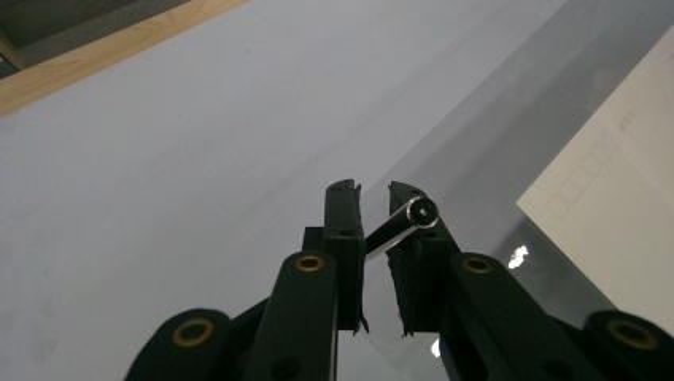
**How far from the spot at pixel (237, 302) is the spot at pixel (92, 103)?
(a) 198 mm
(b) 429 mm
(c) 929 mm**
(a)

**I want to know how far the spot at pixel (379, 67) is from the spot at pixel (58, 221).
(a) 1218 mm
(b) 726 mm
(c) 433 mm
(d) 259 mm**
(d)

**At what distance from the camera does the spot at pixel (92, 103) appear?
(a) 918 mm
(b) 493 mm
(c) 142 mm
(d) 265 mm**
(d)

